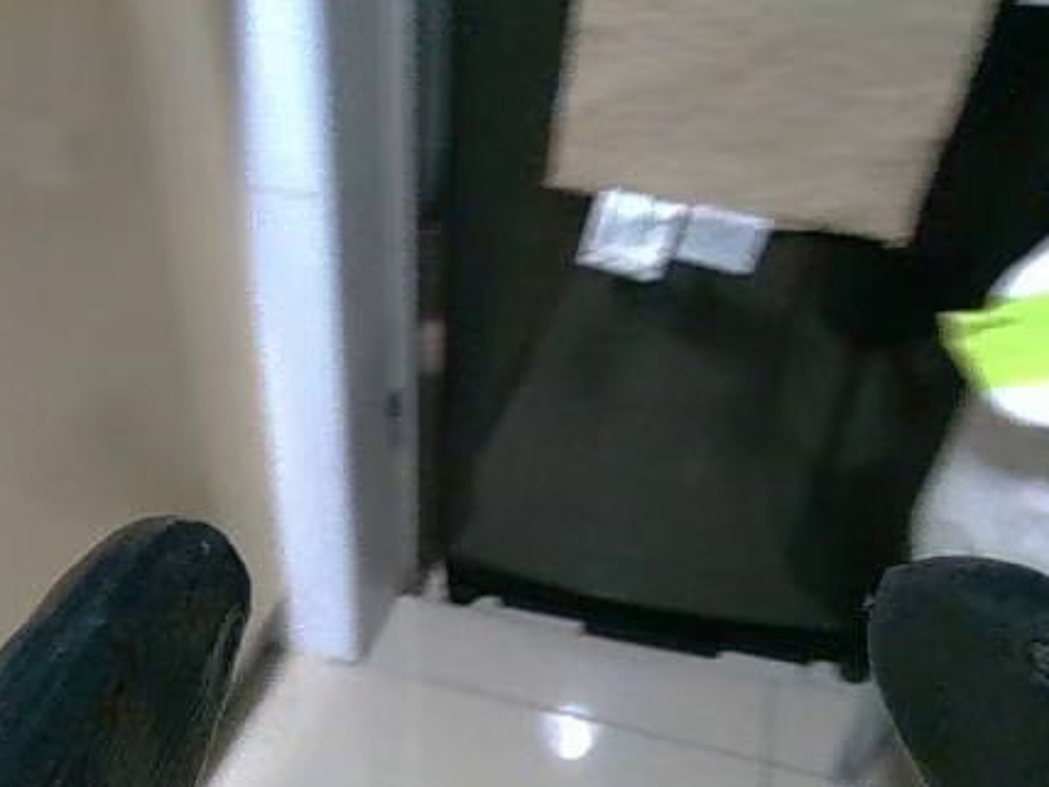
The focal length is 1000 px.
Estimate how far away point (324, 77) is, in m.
0.769
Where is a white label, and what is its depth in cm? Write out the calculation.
Position in the image: (721, 241)
Endpoints: (684, 229), (760, 249)
Apparent span = √((760 − 684)² + (249 − 229)²) = 79 px
Actual span ≈ 6.6 cm
Distance from the camera = focal length × actual span ÷ apparent span = 1000 × 6.6 ÷ 79 = 83.5 cm
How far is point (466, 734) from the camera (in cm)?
103.9
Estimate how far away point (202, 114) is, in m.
0.748
